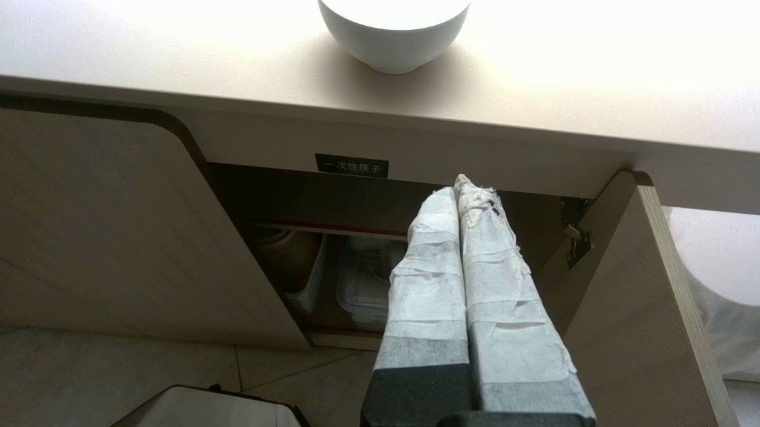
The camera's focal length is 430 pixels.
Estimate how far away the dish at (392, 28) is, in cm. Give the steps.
True span ≈ 9.5 cm
Edge pixels: (327, 28), (461, 28)
Apparent span = 461 - 327 = 134 px
Depth = focal length · true span / apparent span = 430 · 9.5 / 134 = 30.5 cm
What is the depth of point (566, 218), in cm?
48.9
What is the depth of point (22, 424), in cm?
108.6
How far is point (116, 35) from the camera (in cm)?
33.9
